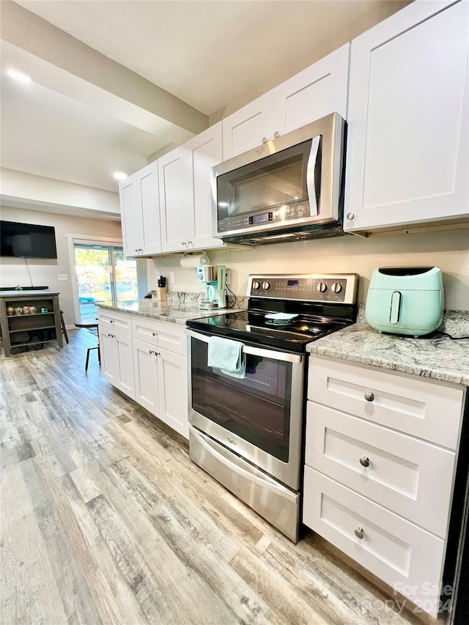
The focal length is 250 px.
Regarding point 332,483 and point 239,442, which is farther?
point 239,442

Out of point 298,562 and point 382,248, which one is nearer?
point 298,562

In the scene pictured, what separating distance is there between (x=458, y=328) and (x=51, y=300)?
5.53 metres

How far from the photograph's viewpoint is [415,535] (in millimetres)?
826

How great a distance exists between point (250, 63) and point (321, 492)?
250cm

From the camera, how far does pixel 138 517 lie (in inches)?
50.0

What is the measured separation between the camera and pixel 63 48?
150cm

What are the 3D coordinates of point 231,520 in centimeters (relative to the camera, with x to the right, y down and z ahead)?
(-1, 103, 126)

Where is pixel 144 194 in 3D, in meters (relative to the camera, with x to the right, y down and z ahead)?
(-0.86, -1.13, 2.44)

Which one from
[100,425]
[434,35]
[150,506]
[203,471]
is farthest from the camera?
[100,425]

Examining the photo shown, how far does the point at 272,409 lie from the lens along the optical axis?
1.14 m

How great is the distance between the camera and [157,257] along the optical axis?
2955 mm

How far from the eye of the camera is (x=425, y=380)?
2.50 ft

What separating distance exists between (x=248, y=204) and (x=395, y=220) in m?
0.75

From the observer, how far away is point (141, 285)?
669 cm

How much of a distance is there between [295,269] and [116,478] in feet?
5.63

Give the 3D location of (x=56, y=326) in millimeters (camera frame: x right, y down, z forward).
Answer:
(-3027, 237, 4328)

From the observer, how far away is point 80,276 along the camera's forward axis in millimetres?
5695

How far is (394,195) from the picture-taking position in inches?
41.7

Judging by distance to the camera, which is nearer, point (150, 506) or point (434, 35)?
point (434, 35)

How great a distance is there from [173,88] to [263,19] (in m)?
0.82

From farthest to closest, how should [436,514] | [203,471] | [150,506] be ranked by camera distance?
[203,471], [150,506], [436,514]

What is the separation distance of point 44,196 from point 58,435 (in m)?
3.85
